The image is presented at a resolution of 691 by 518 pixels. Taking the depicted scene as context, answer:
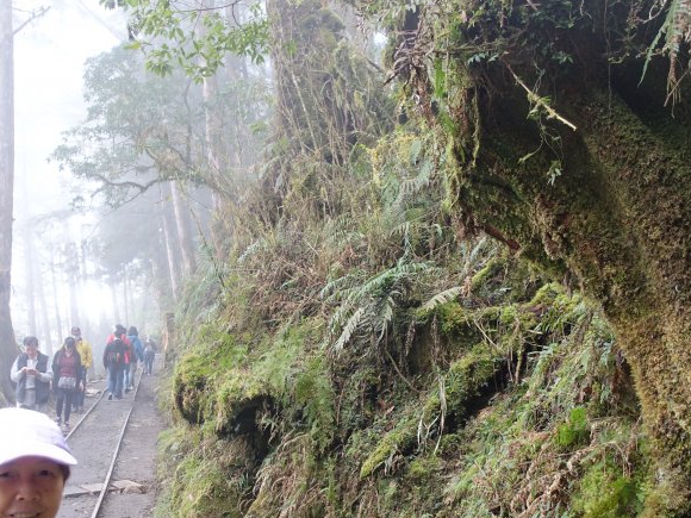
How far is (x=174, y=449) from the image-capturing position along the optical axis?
11.9 meters

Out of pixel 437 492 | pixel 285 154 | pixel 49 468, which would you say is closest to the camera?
pixel 49 468

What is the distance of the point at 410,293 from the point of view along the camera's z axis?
6511mm

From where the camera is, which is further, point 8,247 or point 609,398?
point 8,247

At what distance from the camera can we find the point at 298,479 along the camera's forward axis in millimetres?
6493

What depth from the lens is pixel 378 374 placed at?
255 inches

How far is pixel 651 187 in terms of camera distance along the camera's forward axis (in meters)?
3.44

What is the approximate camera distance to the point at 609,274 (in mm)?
3548

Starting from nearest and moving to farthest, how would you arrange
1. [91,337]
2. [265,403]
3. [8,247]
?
[265,403], [8,247], [91,337]

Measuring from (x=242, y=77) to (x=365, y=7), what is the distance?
17328 millimetres

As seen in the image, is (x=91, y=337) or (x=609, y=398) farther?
(x=91, y=337)

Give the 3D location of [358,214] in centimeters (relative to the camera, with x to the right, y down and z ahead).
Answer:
(14, -53, 885)

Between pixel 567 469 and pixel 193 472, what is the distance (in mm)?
6356

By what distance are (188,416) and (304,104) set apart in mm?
5057

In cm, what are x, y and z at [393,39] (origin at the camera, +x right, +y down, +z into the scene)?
(26, -123, 414)

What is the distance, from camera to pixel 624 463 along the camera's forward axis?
11.2ft

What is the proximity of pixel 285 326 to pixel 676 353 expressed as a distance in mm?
5536

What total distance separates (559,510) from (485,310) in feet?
7.51

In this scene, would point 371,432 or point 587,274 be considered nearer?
point 587,274

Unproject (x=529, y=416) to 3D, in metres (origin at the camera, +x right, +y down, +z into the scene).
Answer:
(1.15, 0.99, 4.51)

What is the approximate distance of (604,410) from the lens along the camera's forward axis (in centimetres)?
381

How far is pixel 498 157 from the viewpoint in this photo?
12.3ft

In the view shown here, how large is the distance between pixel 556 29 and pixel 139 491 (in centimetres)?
1025
